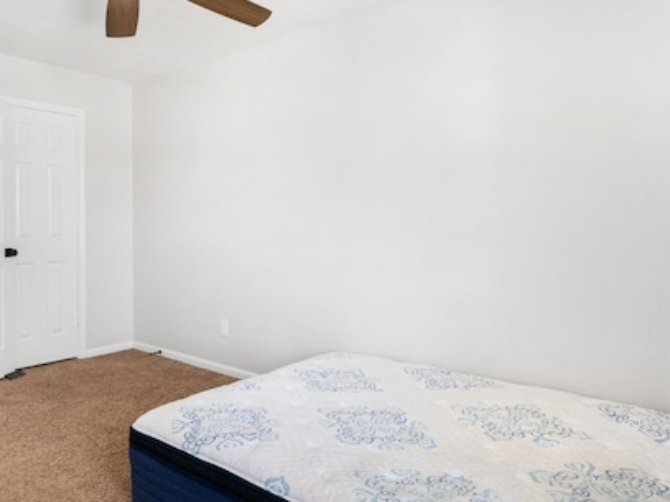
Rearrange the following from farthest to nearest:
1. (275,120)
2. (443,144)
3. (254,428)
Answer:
(275,120) > (443,144) > (254,428)

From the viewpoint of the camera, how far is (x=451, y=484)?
1589mm

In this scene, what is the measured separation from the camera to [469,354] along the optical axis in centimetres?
279

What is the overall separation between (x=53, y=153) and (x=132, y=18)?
2167 mm

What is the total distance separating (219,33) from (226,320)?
6.62 feet

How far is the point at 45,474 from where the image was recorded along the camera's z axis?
2.27m

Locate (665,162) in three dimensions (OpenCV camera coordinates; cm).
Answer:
(133, -36, 226)

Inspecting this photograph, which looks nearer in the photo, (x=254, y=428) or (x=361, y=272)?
(x=254, y=428)

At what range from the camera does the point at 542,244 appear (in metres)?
2.55

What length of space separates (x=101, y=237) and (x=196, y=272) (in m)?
0.99

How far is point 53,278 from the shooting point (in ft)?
13.2

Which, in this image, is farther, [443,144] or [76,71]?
[76,71]

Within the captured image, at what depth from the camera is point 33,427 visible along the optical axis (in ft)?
9.10

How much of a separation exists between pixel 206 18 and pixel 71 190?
1943mm

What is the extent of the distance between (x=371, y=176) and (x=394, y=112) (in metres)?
0.39

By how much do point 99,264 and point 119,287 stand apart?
0.91 feet

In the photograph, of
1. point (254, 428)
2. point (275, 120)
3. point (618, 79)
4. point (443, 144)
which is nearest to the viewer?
point (254, 428)

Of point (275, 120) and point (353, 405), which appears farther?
point (275, 120)

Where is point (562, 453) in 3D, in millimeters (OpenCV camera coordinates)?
(744, 670, 1837)

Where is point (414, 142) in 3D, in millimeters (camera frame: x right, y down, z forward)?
(427, -604, 2926)

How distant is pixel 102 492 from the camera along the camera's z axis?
84.0 inches

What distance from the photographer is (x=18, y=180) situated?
148 inches

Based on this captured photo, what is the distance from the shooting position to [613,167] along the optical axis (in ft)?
7.76
